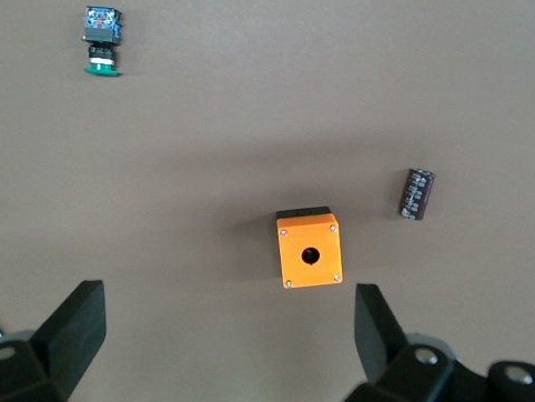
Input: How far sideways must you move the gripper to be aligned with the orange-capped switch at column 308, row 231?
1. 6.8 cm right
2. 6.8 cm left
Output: 1.
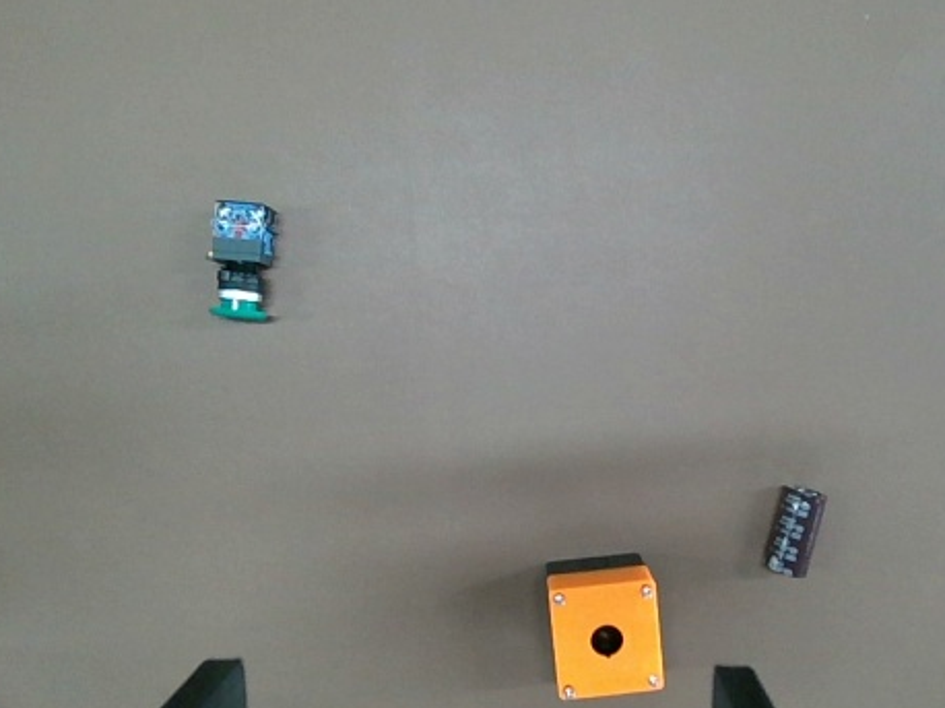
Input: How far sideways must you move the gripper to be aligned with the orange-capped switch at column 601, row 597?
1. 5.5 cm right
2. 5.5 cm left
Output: 1.
